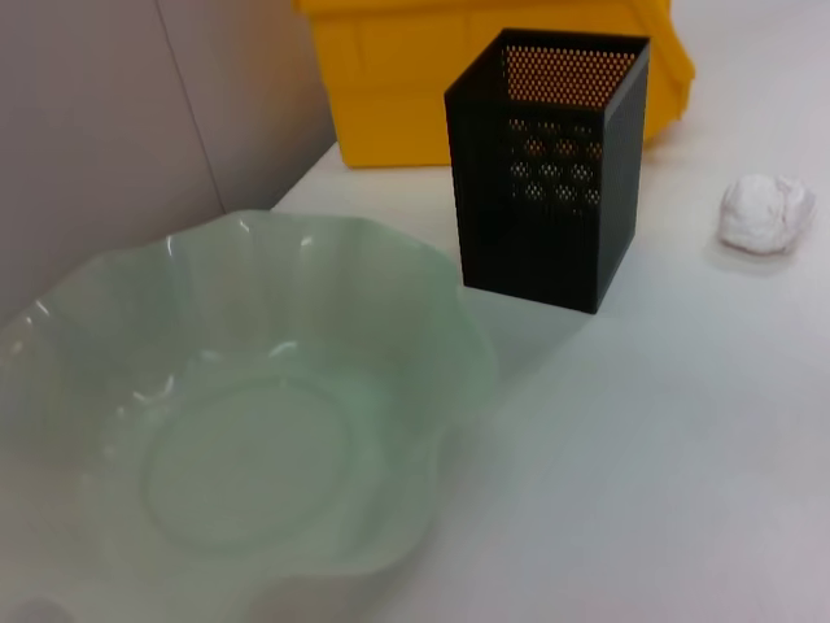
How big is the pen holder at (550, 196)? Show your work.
Real span: about 12.9 cm
Edges: (531, 300), (550, 31)
Span in pixels = sqrt((550 - 531)^2 + (300 - 31)^2) = 270 px
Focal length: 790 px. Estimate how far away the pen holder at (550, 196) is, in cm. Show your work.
Distance from the camera = focal length * real span / span in pixels = 790 * 12.9 / 270 = 37.7 cm
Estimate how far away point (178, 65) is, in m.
0.447
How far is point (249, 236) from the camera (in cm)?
37.5
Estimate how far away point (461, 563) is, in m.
0.293
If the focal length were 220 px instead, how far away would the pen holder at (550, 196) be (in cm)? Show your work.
Distance from the camera = focal length * real span / span in pixels = 220 * 12.9 / 270 = 10.5 cm
